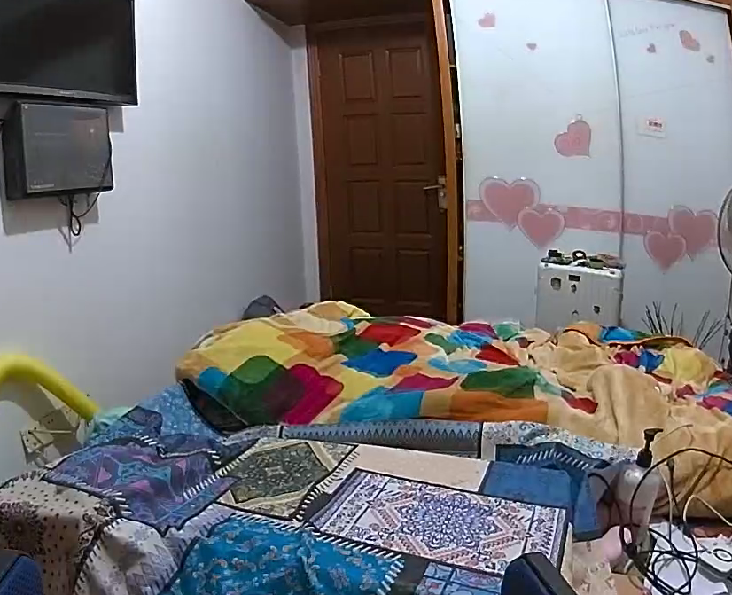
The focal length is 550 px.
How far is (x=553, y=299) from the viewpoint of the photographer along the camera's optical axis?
6.996 ft

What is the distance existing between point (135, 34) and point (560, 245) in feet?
6.48

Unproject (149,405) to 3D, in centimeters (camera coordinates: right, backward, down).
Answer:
(-43.2, -101.8, 21.0)

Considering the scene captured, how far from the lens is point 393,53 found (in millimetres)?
3045

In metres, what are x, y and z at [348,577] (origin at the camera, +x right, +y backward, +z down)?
(-0.011, -0.541, 0.302)

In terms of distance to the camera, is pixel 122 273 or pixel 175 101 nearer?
pixel 122 273

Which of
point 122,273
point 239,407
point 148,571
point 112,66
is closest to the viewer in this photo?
point 148,571

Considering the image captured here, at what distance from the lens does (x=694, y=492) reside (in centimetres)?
76.1

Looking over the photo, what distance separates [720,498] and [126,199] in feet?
6.22

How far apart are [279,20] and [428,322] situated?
7.679 ft

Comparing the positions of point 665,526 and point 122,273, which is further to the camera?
point 122,273

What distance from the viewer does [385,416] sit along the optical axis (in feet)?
3.20

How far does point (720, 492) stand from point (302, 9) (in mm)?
3004

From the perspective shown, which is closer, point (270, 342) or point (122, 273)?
point (270, 342)

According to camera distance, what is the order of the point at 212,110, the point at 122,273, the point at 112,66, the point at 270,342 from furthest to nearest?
the point at 212,110 → the point at 122,273 → the point at 112,66 → the point at 270,342

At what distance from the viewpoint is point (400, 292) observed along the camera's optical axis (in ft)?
10.84

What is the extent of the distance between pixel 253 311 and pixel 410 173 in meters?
1.28

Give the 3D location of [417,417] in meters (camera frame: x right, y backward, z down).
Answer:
(0.094, -0.952, 0.208)

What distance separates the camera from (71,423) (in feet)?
4.89

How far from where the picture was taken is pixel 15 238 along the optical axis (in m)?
1.30

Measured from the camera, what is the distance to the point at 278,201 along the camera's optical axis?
3058mm

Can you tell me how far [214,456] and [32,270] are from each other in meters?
0.97

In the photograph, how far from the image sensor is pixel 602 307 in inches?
80.74
